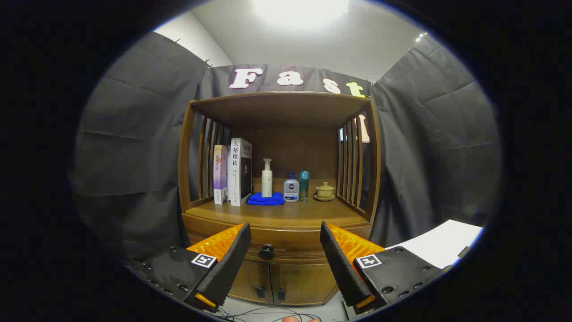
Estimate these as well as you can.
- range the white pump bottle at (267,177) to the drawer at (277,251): 0.326 m
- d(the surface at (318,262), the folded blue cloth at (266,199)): 0.303 m
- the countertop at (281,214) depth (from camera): 0.409 m
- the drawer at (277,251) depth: 0.311 m
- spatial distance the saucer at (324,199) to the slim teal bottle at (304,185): 0.105 m
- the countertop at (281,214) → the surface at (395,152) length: 1.034 m
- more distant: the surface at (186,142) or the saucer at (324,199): the saucer at (324,199)
